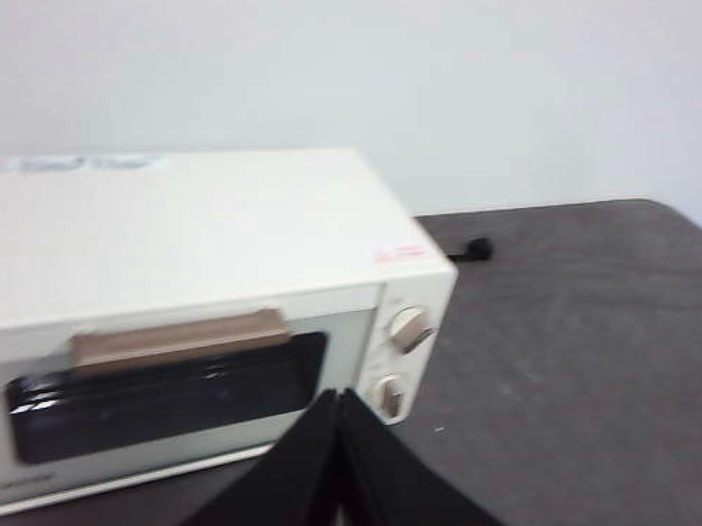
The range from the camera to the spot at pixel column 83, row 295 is 396 millimeters.
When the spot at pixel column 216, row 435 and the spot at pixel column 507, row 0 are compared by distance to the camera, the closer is the spot at pixel column 216, row 435.
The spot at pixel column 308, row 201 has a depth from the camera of 540 millimeters.
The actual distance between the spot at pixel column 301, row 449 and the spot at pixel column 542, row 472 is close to 573 millimeters.
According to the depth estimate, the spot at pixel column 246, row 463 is 561 millimeters from the camera.
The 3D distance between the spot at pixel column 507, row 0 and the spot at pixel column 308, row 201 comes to 446 millimeters.
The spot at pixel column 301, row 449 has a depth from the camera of 101 millimeters.
